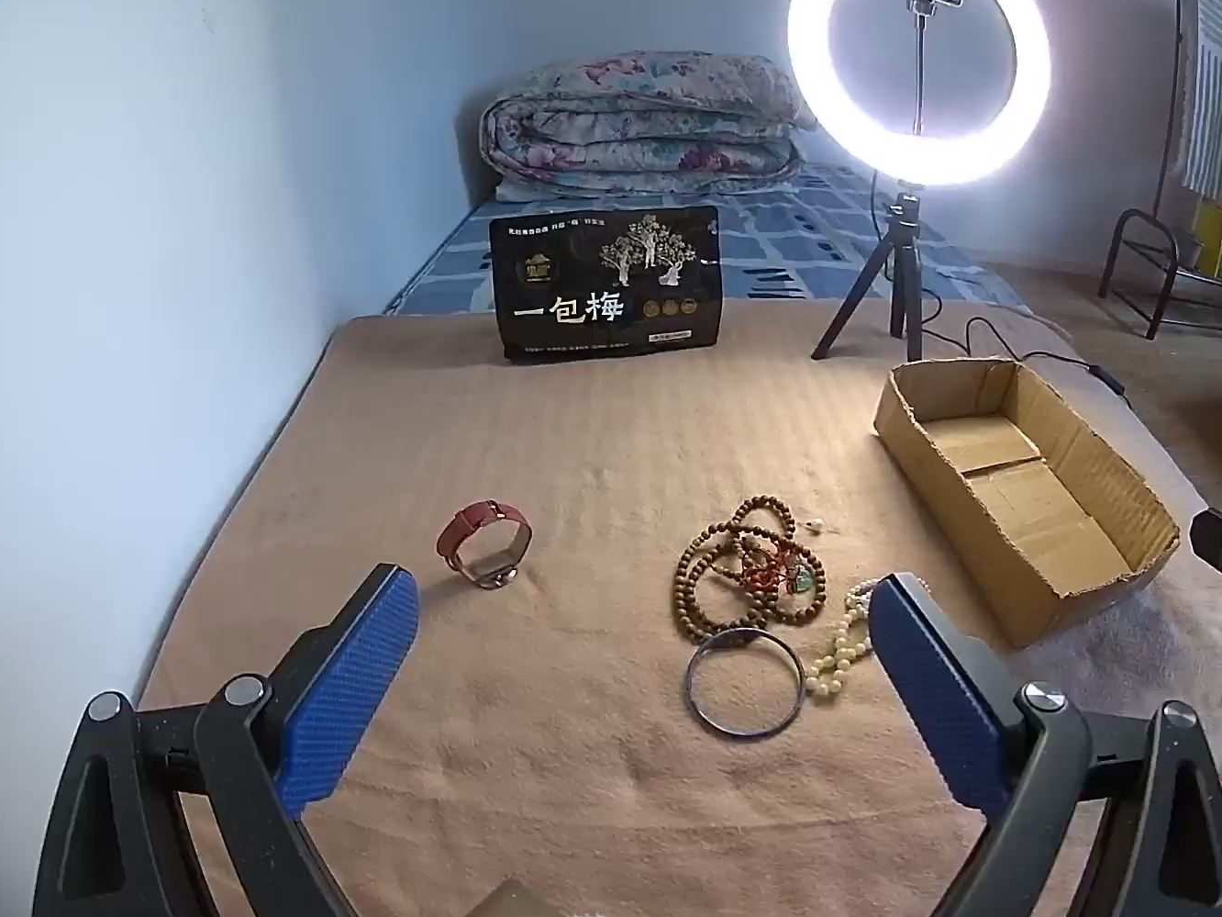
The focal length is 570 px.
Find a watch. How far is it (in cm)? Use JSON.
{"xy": [494, 571], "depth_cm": 37.0}
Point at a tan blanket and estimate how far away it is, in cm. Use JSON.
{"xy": [530, 744], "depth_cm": 27.6}
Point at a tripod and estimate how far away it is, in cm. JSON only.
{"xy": [922, 3], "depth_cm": 35.1}
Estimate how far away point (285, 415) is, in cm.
53.4
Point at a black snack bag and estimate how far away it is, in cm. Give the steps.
Location: (581, 285)
Opposite edges: (493, 288), (720, 276)
Span in the image = sqrt((720 - 493)^2 + (288 - 276)^2) = 227 px
Real span: about 23.6 cm
Distance from the camera = focal length * real span / span in the image = 570 * 23.6 / 227 = 59.3 cm
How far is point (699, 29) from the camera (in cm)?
132.7
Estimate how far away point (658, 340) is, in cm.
60.1
